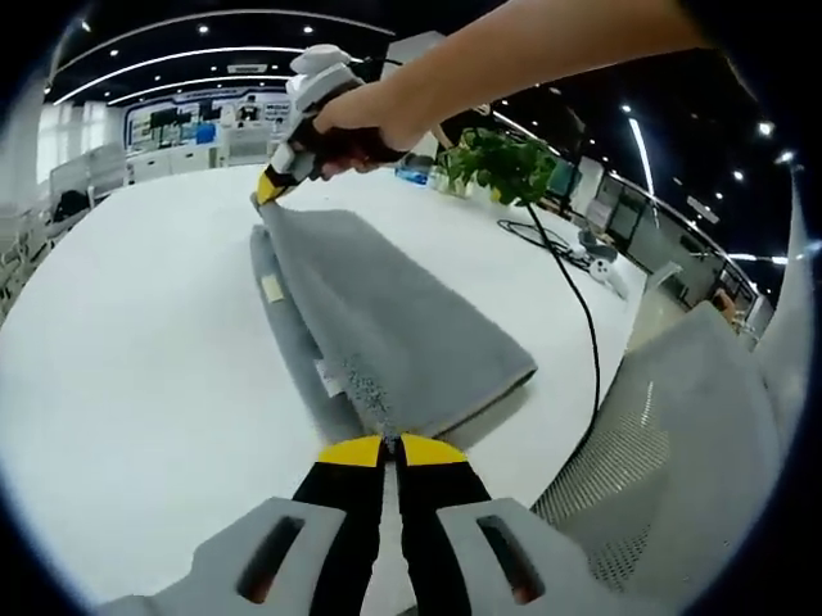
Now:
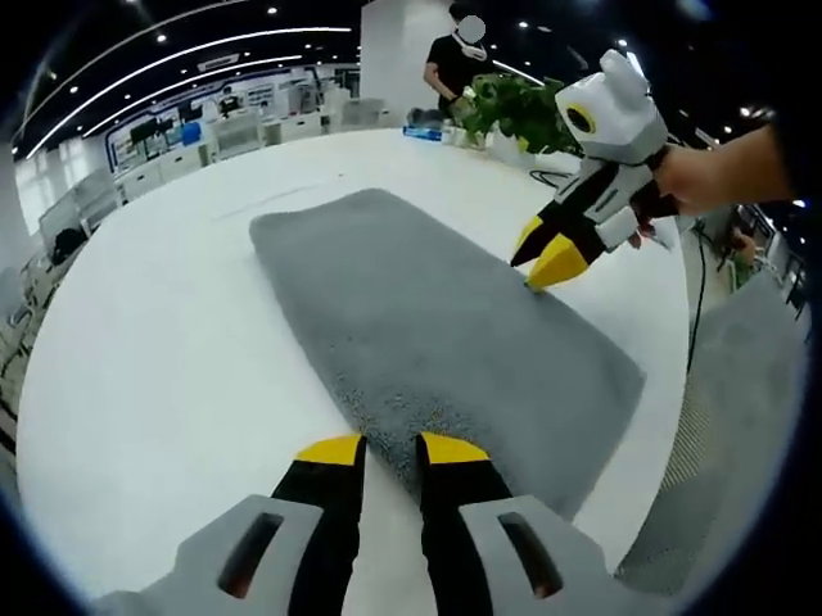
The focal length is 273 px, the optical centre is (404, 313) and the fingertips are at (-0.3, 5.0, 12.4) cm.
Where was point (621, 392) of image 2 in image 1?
[508, 376]
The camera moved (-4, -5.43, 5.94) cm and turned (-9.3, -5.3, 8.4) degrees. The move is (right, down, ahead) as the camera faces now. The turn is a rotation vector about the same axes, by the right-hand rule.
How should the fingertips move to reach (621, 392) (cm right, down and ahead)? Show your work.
In image 1: (508, 376)
Lens distortion: too large to triangulate
Depth by eye: about 13.7 cm
Right of the camera: about 15.0 cm
Down from the camera: about 5.5 cm
From the fingertips = (right, down, depth) - fingertips = (15.0, 5.5, 13.7) - (-0.3, 5.0, 12.4) = (15.3, 0.5, 1.3) cm
Between the fingers? no
